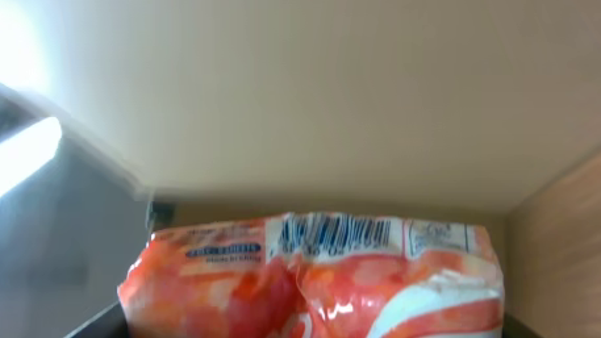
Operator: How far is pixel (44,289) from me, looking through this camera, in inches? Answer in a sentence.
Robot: Looking through the camera, pixel (44,289) is about 91.5 in away.
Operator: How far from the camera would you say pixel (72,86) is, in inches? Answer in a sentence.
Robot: From where the picture was taken, pixel (72,86) is about 21.4 in away.
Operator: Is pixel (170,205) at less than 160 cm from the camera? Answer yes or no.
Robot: yes
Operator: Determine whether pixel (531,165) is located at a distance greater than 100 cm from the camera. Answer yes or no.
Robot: no
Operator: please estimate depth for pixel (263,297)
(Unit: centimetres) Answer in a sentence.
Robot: In this image, the depth of pixel (263,297) is roughly 7.5 cm.
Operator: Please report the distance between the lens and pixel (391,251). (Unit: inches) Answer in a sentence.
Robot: In this image, the depth of pixel (391,251) is roughly 3.0 in.
